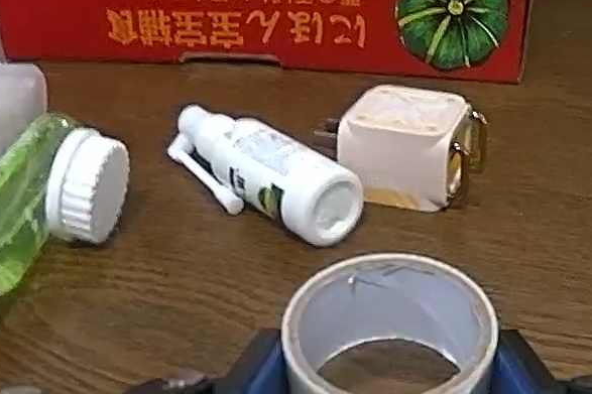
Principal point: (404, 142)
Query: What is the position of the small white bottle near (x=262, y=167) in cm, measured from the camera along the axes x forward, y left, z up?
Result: (26.5, 4.6, 0.1)
